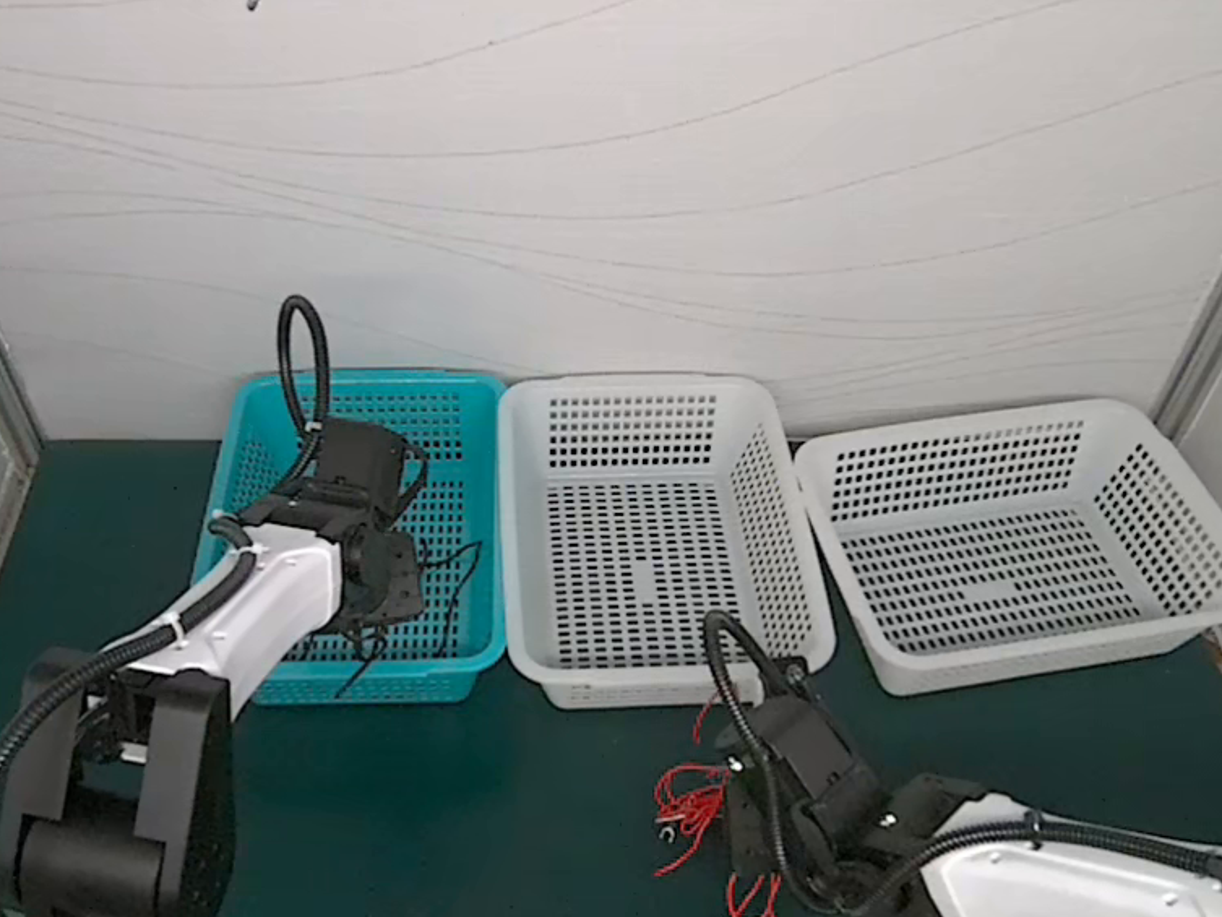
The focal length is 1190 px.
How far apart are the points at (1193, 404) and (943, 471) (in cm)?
34.5
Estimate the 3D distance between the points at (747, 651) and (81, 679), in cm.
43.2
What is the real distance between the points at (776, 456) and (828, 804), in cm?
48.1
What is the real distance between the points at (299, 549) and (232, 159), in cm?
52.0
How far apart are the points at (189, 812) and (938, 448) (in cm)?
74.9
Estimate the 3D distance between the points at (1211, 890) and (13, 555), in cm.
104.5
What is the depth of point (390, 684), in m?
0.918
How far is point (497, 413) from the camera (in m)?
1.131
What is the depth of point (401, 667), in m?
0.923
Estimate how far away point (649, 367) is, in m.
1.201
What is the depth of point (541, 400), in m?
1.151
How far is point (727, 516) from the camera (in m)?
1.178
